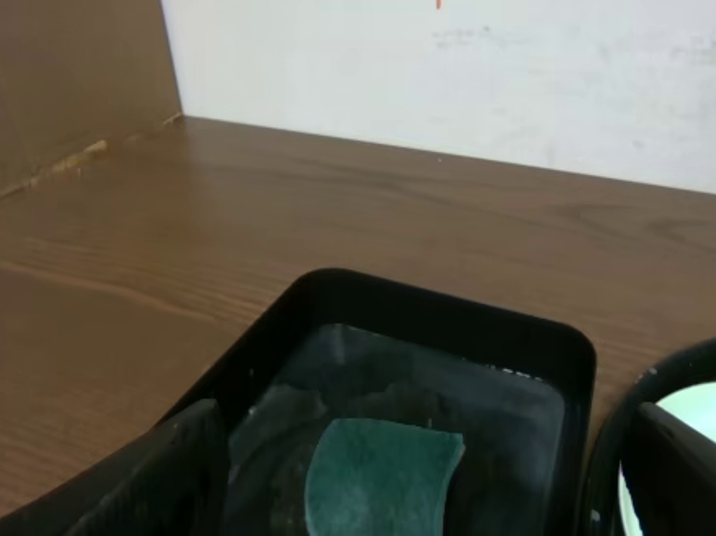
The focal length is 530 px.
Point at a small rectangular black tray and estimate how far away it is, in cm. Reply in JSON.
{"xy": [366, 347], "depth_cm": 34.6}
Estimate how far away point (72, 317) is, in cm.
36.0
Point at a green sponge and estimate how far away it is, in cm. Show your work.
Location: (384, 463)
Edge pixels: (308, 477), (450, 477)
Size in pixels = 450 - 308 = 142 px
Physical size ≈ 6.4 cm
Depth = focal length · physical size / size in pixels = 530 · 6.4 / 142 = 23.9 cm
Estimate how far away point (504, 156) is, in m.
0.609
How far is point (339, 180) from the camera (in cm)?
56.0
